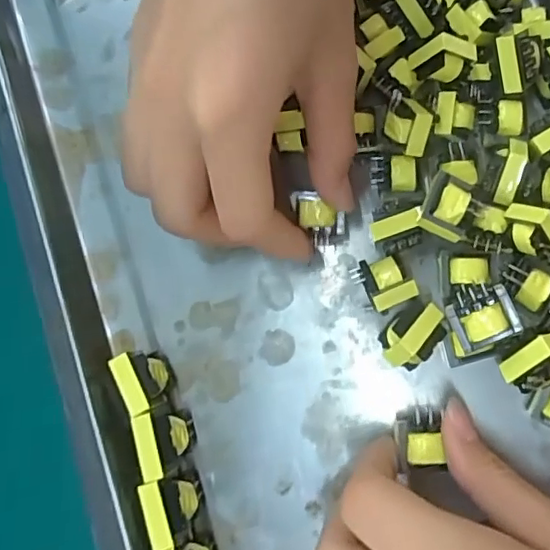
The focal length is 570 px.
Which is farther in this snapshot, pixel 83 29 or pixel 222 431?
pixel 83 29

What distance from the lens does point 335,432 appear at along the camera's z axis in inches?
10.25

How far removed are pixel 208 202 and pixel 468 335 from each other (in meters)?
0.111

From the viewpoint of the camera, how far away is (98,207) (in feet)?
0.940

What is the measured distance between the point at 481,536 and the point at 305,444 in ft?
0.320

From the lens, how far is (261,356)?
10.53 inches

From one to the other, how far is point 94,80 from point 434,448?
23.3 cm

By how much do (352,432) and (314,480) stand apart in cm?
2.5

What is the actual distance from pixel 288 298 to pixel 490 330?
92mm

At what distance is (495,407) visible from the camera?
250 millimetres

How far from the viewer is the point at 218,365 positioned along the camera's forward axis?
0.270m

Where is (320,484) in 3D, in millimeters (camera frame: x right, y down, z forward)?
(22, 86, 259)

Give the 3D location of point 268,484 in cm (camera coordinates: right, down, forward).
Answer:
(0.0, 8.6, 26.4)

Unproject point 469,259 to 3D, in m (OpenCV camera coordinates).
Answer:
(0.083, -0.007, 0.233)

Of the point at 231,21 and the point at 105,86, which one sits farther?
the point at 105,86

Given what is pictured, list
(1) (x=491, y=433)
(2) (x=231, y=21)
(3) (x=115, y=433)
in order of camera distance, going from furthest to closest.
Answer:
(3) (x=115, y=433) → (1) (x=491, y=433) → (2) (x=231, y=21)

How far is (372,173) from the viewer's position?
0.853 feet

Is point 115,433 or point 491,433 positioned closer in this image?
point 491,433

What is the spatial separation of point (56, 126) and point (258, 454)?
0.595ft

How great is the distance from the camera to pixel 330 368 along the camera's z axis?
261 millimetres

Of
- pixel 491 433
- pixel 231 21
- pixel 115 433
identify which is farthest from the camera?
pixel 115 433

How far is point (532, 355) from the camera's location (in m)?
0.213

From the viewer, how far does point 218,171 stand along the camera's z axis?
0.187 metres
